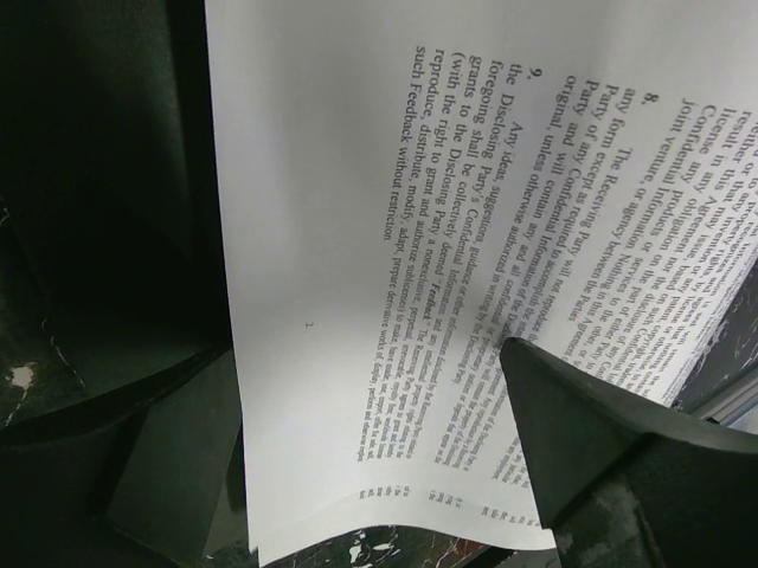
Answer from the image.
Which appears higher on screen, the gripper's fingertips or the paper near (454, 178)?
the paper near (454, 178)
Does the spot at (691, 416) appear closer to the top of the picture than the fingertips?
no
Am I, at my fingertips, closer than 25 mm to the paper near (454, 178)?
no
